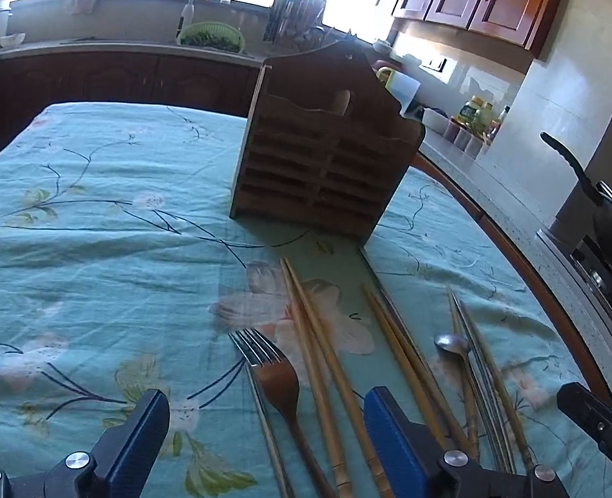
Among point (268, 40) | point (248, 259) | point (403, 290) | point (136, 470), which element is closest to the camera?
point (136, 470)

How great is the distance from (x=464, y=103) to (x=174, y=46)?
49.00 inches

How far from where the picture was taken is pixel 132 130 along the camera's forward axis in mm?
394

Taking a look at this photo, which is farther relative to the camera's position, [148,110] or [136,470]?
[148,110]

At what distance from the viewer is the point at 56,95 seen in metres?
0.94

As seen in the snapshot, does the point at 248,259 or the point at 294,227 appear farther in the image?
the point at 294,227

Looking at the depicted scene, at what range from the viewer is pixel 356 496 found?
138 mm

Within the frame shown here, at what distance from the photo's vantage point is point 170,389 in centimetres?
15.1

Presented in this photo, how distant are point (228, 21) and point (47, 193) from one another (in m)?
1.61

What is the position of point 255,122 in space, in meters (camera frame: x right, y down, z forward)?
(-0.038, -0.103, 0.252)

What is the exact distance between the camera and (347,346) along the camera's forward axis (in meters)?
0.22

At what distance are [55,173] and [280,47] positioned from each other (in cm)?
152.5

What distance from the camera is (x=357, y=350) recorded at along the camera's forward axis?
22.5 cm

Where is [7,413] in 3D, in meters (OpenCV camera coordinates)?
(-0.146, 0.074, 0.097)

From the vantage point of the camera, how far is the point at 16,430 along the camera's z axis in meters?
0.09

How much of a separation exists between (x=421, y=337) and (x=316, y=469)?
155mm

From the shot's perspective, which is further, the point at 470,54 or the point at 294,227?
the point at 470,54

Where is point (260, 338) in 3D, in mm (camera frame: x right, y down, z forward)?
(-28, 56, 201)

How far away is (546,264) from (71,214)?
65.6 centimetres

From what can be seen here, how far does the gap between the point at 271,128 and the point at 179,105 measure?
1.14 metres

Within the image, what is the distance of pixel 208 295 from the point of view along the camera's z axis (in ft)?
0.70

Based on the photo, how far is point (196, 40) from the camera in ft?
4.05

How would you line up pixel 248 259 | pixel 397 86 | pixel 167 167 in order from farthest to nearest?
pixel 397 86 > pixel 167 167 > pixel 248 259
